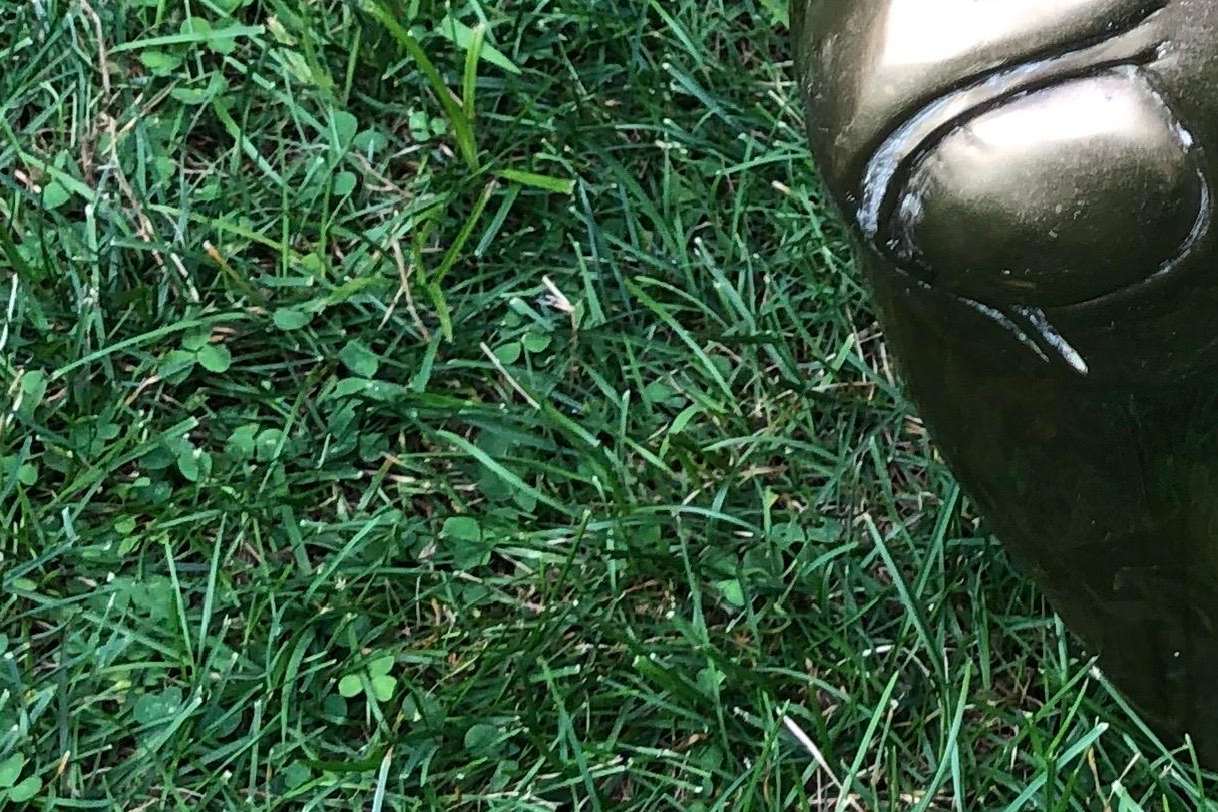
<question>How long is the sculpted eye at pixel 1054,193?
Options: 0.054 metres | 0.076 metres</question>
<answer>0.076 metres</answer>
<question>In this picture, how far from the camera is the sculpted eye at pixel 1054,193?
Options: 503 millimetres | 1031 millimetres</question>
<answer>1031 millimetres</answer>
